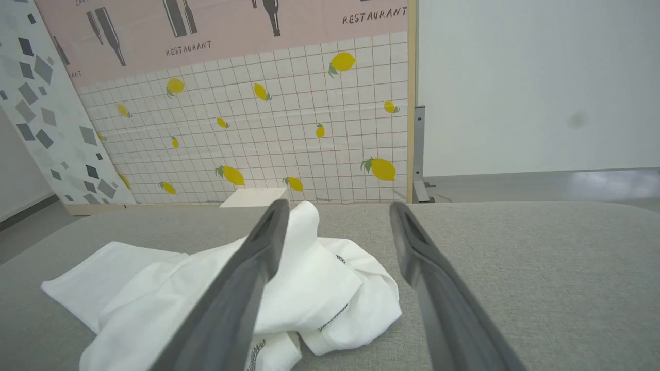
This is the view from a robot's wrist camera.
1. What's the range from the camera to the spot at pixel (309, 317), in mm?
191 mm, roughly.
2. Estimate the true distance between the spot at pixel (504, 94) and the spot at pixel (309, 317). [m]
Looks like 1.019 m.
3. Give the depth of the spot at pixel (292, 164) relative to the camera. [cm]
It's about 95.3 cm away.
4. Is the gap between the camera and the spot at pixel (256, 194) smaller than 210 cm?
Yep.
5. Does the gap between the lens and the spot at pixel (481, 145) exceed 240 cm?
Nope.
